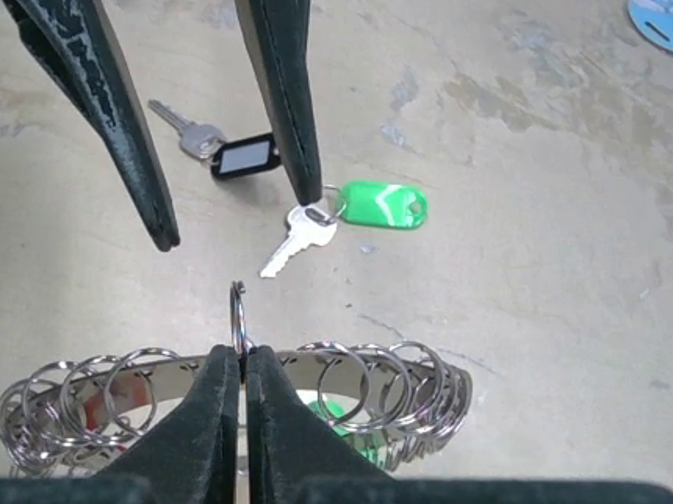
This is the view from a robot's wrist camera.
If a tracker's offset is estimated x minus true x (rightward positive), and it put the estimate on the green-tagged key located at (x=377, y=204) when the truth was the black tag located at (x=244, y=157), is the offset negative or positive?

Positive.

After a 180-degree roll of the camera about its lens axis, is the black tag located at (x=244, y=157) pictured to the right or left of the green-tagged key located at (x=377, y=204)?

Right.

